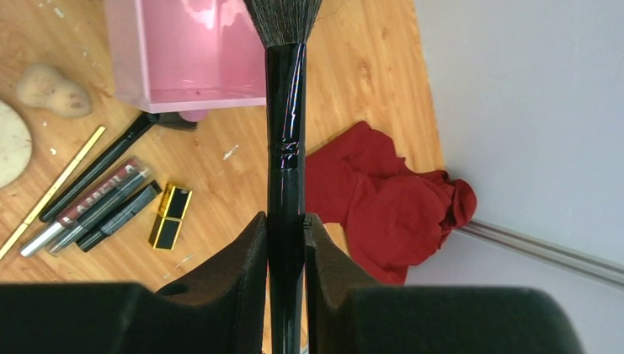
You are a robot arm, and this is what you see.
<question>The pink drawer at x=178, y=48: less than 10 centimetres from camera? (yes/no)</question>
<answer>no</answer>
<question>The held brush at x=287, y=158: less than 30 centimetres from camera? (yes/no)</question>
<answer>yes</answer>
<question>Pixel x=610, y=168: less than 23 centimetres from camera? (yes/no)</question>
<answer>no</answer>
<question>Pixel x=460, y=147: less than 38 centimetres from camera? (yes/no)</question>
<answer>no</answer>
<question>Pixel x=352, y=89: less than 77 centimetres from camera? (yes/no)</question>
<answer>yes</answer>
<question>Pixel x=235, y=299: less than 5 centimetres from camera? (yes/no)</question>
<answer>no</answer>
